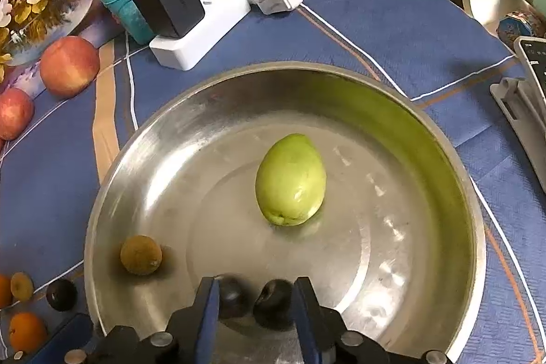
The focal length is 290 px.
Tap the green fruit @ (291, 179) on its right side, camera view. Does the green fruit @ (291, 179) end up farther or closer, relative to the large orange @ (26, 335)?
Closer.
Of the green fruit @ (291, 179) or the large orange @ (26, 335), which one would someone be wrong to call the one on the right in this photo?
The large orange.
Using the usual image convention with the origin at the top-left corner, which has a greater row index: the tan round fruit @ (141, 254) or the power strip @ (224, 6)?
The tan round fruit.
In a 1x2 grid whose cells are indexed by increasing x, which cell contains the steel bowl @ (393, 246), column 1 or column 0?
Column 1.
Using only one horizontal arrow key, which one, left or right, walks a crosshair from the tan round fruit @ (141, 254) onto the power strip?
Right.
Suppose we store range-from-camera for the large orange @ (26, 335) and the power strip. Which gets the minimum of the two ranges, the power strip or the large orange @ (26, 335)?
The large orange.
